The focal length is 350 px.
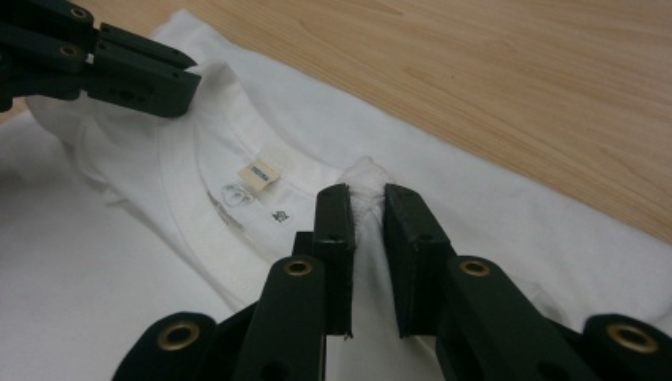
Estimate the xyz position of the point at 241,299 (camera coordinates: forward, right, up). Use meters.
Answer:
(0.112, -0.031, -0.036)

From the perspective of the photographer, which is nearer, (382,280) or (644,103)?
(382,280)

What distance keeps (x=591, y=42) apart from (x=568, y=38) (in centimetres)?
1.4

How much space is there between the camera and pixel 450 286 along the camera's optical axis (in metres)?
0.07

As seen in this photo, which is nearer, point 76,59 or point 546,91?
point 76,59

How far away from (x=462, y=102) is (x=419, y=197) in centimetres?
12.8

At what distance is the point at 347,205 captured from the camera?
9.1cm

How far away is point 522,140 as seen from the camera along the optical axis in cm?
18.2

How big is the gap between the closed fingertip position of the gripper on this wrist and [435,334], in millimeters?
45

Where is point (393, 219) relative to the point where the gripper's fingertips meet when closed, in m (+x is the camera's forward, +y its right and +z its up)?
(-0.023, 0.006, -0.001)

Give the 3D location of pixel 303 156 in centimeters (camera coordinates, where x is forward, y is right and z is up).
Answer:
(15.6, -1.4, 1.5)

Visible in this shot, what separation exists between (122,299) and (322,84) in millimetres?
153

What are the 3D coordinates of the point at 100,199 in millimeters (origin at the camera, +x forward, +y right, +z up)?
(172, -118, -5)

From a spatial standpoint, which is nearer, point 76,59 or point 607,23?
point 76,59

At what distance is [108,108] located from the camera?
0.546 feet

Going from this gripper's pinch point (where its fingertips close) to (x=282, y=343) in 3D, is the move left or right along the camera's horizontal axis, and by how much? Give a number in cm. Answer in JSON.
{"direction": "left", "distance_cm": 1.7}

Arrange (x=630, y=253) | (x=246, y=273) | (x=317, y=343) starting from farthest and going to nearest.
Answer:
(x=630, y=253), (x=246, y=273), (x=317, y=343)

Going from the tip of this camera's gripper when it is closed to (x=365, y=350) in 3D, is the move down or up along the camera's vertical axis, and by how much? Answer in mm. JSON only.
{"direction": "down", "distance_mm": 36}

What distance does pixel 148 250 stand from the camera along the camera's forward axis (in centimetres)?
15.5

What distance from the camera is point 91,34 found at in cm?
13.2

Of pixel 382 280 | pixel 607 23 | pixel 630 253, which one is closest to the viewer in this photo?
pixel 382 280

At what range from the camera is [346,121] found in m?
0.19

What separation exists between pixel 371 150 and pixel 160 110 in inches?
4.02

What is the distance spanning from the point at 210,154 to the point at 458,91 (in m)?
0.15

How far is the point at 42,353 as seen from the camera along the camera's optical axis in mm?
133

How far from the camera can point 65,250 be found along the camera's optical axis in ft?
0.51

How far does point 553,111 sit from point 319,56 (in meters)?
0.15
